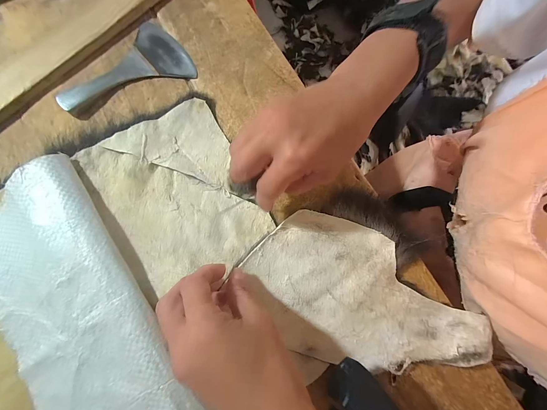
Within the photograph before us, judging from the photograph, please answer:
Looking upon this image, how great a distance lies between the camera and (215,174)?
0.252 meters

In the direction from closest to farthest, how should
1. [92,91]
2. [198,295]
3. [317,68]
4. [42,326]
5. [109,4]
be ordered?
[198,295] → [42,326] → [92,91] → [109,4] → [317,68]

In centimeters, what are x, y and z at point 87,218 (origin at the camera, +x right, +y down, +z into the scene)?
(-16.0, 1.2, 21.4)

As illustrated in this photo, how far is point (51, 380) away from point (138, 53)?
1.045 ft

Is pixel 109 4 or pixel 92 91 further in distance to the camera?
pixel 109 4

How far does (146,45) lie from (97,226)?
0.211 metres

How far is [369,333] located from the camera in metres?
0.219

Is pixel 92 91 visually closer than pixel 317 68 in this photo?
Yes

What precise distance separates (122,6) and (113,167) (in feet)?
0.633

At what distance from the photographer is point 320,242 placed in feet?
0.774

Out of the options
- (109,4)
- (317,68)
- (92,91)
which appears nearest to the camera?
(92,91)

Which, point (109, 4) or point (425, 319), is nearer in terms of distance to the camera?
point (425, 319)

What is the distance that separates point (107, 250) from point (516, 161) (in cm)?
32.7

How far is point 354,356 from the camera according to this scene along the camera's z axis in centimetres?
21.3

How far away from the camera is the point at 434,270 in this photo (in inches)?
12.87

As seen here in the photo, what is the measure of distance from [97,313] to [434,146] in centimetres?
43.8

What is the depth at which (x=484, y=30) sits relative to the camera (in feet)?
0.619

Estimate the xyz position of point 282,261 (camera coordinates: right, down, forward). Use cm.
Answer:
(0.9, 5.3, 23.5)

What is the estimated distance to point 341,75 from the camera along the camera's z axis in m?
0.184

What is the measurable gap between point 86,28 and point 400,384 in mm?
479

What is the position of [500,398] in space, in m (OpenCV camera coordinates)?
(0.195, 0.166, 0.214)

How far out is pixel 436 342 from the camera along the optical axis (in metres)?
0.220

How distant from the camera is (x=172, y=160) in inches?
9.76
